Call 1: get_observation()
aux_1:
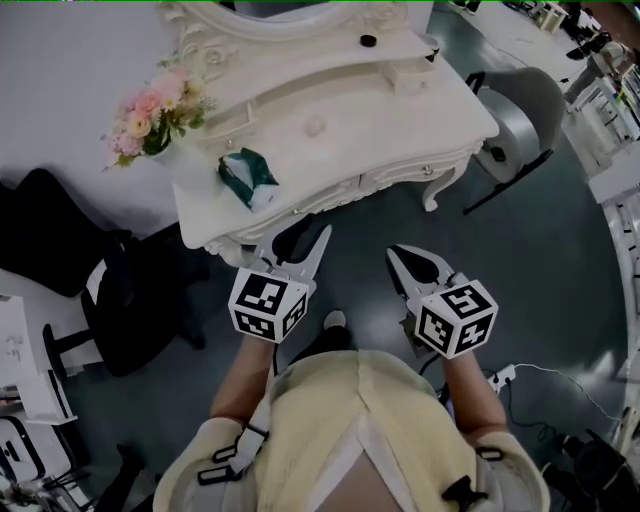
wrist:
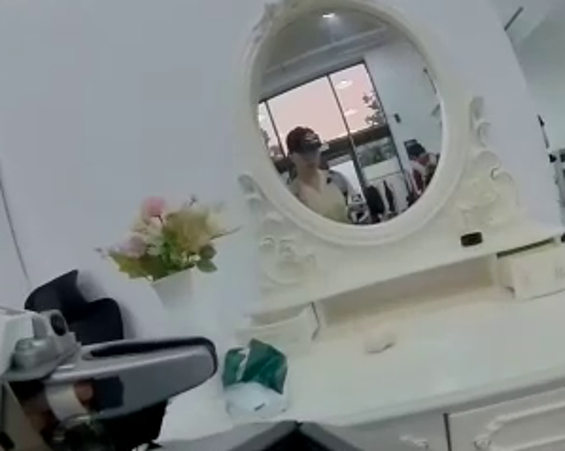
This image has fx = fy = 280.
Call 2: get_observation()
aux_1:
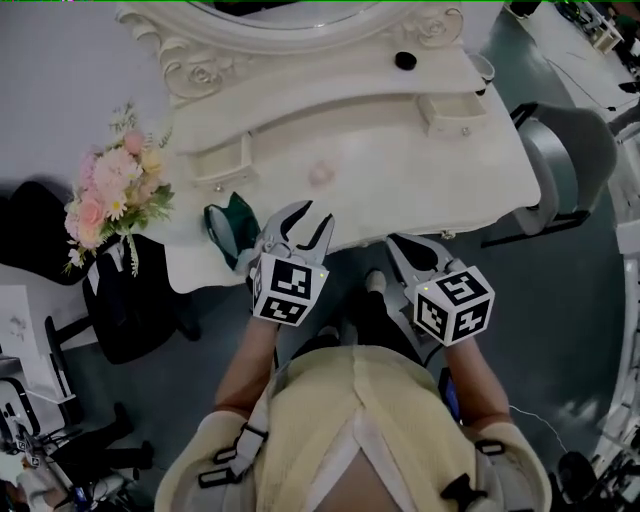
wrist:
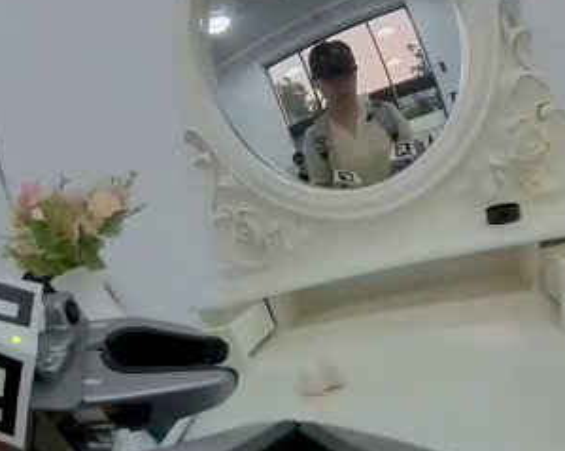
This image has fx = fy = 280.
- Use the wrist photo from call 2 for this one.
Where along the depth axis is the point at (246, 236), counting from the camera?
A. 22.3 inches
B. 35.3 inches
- A. 22.3 inches
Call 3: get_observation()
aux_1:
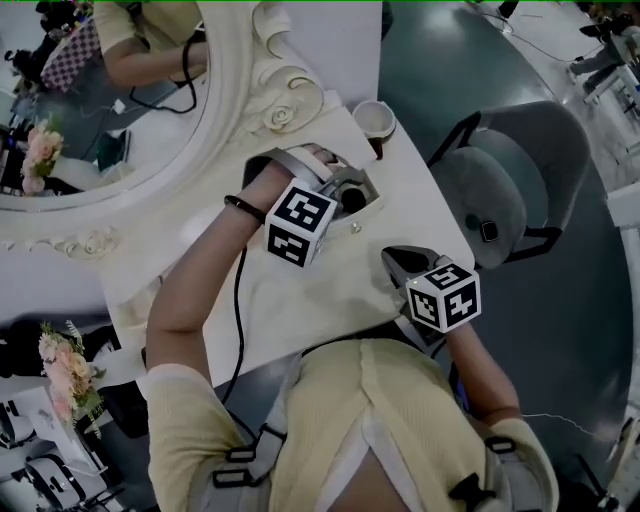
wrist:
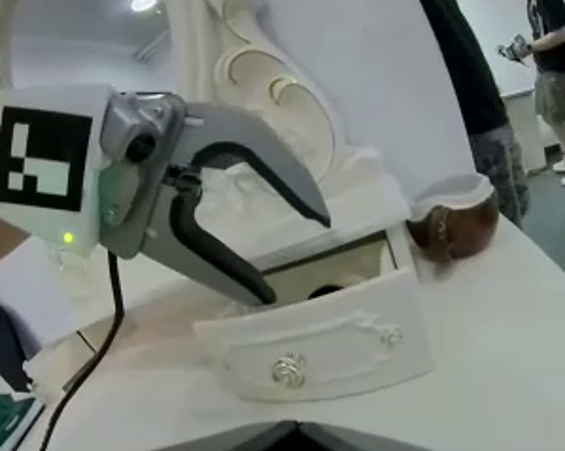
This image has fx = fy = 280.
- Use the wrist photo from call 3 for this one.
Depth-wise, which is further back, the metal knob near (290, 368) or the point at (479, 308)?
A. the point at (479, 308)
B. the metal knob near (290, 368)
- A. the point at (479, 308)
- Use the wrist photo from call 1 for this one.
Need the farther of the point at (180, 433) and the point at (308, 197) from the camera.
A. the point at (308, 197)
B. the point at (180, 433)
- A. the point at (308, 197)
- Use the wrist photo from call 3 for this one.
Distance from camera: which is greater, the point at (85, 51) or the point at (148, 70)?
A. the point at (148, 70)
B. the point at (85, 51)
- A. the point at (148, 70)
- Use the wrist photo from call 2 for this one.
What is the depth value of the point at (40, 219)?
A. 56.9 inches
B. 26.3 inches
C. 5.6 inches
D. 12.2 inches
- D. 12.2 inches
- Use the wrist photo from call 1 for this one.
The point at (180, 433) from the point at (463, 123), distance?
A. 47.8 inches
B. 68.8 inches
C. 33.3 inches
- C. 33.3 inches
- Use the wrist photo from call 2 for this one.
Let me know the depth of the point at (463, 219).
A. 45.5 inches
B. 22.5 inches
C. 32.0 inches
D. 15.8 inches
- D. 15.8 inches
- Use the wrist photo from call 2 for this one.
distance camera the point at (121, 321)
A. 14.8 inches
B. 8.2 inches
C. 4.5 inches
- B. 8.2 inches
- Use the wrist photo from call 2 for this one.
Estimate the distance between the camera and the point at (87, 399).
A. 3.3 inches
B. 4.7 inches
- B. 4.7 inches
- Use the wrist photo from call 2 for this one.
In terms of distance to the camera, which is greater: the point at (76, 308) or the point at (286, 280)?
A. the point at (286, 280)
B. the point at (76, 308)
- A. the point at (286, 280)
